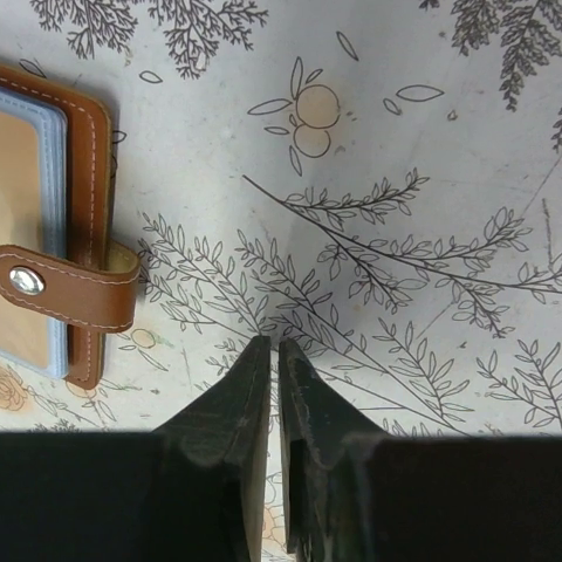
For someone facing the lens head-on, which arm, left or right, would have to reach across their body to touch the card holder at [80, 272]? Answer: Left.
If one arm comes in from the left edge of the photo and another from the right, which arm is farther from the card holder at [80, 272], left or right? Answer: Right.
